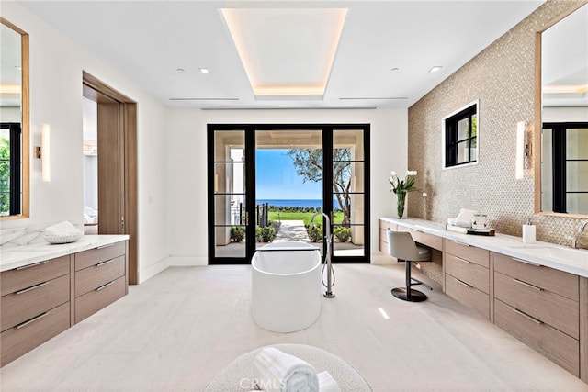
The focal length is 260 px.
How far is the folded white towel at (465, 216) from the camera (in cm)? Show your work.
Edges: (469, 209), (461, 227)
Real span ≈ 20.3 cm
Apparent span = sqrt((469 - 461)^2 + (227 - 209)^2) = 20 px
Depth = focal length * real span / apparent span = 260 * 20.3 / 20 = 263.9 cm
